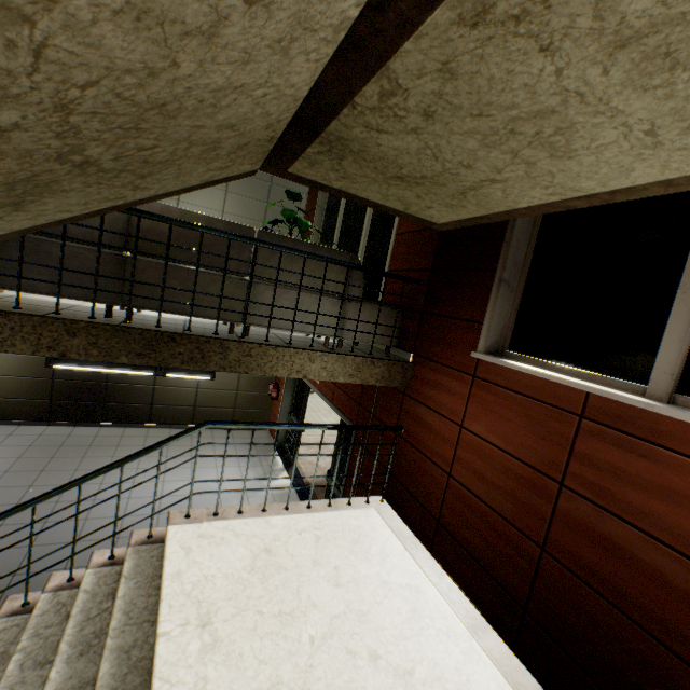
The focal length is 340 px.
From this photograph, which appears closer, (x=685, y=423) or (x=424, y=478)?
(x=685, y=423)

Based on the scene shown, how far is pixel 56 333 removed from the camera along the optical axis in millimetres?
2664

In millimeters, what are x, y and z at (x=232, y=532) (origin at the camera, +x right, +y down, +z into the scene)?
(-1058, 1756, 3238)

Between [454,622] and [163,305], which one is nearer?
[454,622]

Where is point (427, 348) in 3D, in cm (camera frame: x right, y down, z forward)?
(93, 4, 391)

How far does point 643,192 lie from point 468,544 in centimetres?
296

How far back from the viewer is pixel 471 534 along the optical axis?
3.04 m

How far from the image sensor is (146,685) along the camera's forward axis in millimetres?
2082

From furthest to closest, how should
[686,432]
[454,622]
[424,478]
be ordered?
[424,478] > [454,622] > [686,432]

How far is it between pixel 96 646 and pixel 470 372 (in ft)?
11.7

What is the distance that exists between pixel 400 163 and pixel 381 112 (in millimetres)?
599

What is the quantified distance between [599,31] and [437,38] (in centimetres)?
52

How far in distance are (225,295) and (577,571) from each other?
3.54 m

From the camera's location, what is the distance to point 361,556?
3248mm

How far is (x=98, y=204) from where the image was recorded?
2.38 metres

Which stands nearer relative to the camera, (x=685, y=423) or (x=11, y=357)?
(x=685, y=423)

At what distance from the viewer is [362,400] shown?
511 cm

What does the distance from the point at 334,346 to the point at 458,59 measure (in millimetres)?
3127

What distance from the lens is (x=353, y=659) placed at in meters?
2.30

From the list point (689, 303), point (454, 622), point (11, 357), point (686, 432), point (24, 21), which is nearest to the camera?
point (24, 21)

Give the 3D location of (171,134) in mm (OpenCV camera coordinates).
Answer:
(-812, -989, 1619)

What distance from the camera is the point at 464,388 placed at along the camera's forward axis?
334cm

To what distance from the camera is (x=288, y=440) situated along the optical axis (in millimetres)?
8930
